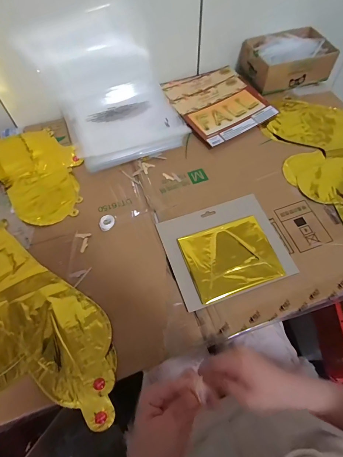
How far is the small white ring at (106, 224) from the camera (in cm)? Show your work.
Edges: (107, 214), (107, 231)
Real size ~ 3.0 cm
Size in the image = 231 - 214 = 17 px
Focal length ~ 280 px
Depth = focal length * real size / size in the image = 280 * 3.0 / 17 = 49.4 cm
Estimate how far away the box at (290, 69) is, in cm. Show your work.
Edges: (237, 71), (337, 49)
Real size ~ 24.9 cm
Size in the image = sqrt((337 - 237)**2 + (71 - 49)**2) = 102 px
Depth = focal length * real size / size in the image = 280 * 24.9 / 102 = 68.4 cm
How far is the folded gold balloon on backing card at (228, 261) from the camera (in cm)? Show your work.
Edges: (171, 271), (276, 232)
Real size ~ 18.6 cm
Size in the image = sqrt((276 - 171)**2 + (271 - 232)**2) = 112 px
Depth = focal length * real size / size in the image = 280 * 18.6 / 112 = 46.5 cm
